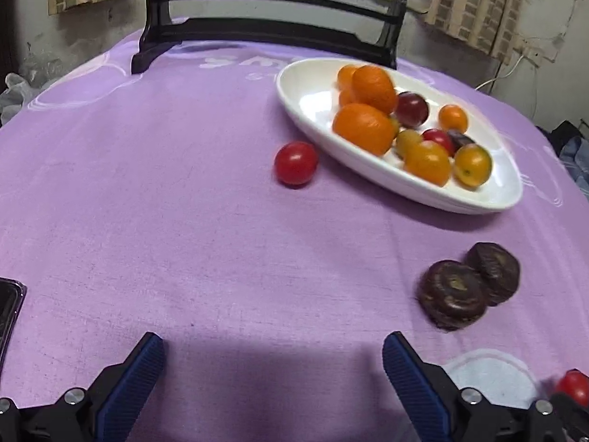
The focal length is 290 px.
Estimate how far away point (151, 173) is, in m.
0.181
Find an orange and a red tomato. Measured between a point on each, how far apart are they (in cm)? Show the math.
Orange: at (360, 123), depth: about 17.6 cm
Red tomato: at (297, 158), depth: about 17.6 cm
Difference in the image plane: about 5.2 cm
Depth difference = 17.6 - 17.6 = 0.0 cm
Total distance = sqrt(difference in the image plane^2 + depth difference^2) = sqrt(5.2^2 + 0.0^2) = 5.2 cm
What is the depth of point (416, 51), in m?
0.759
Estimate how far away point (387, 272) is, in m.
0.156
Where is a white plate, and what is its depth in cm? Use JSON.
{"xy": [307, 91], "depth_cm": 25.7}
